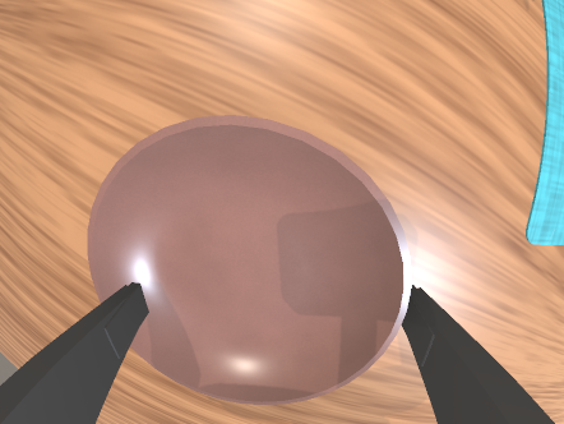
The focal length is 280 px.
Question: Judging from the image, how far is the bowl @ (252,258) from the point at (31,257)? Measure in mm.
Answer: 162 mm

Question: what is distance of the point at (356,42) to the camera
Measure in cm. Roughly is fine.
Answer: 9 cm

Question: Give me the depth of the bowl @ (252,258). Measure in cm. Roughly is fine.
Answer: 12 cm

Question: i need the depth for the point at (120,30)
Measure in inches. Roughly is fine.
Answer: 4 in

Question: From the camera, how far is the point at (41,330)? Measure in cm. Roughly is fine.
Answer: 16 cm

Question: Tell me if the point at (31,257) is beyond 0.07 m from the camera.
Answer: yes

